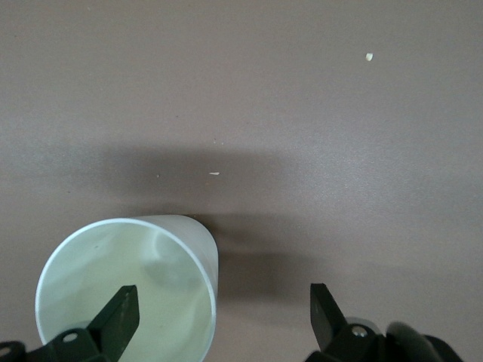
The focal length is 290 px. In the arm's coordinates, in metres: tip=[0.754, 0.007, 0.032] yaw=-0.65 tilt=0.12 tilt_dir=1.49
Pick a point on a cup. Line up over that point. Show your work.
Cup: pixel (164, 254)
Going straight down, the gripper lands at: (224, 288)
Offset right in the picture ≈ -0.044 m
Offset up in the picture ≈ 0.010 m
Picture right, in the arm's axes = (cos(yaw), sin(yaw)) = (cos(-0.65), sin(-0.65)) = (0.796, -0.605)
Picture up, in the arm's axes = (-sin(yaw), cos(yaw)) = (0.605, 0.796)
Move = offset right * picture right + offset up * picture up = -0.044 * (0.796, -0.605) + 0.010 * (0.605, 0.796) = (-0.029, 0.035) m
Target = tip + move = (0.754, 0.007) + (-0.029, 0.035) = (0.725, 0.042) m
Distance to move = sqrt((-0.029)^2 + 0.035^2) = 0.045 m
Already lined up (within 0.02 m)? 0.045 >= 0.02, so no
